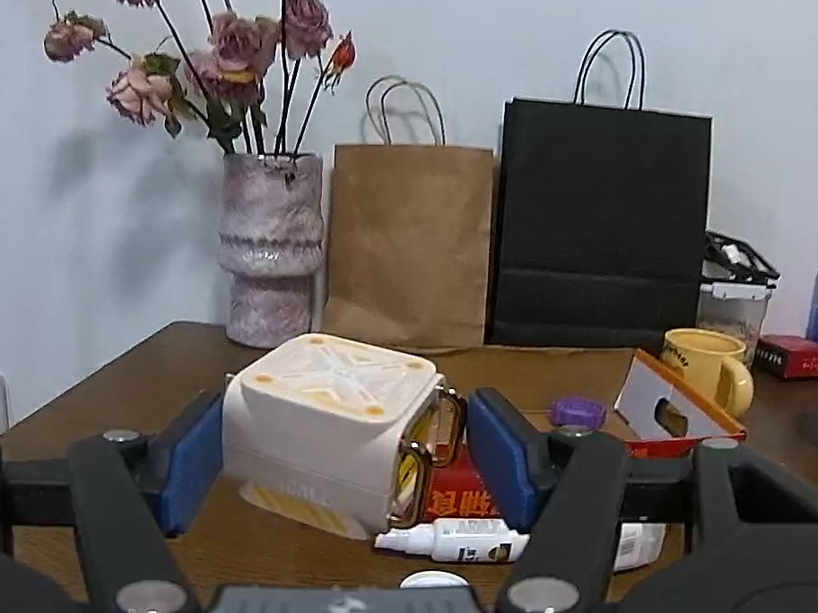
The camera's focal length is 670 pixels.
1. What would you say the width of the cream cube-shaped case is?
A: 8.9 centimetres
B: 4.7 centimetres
B
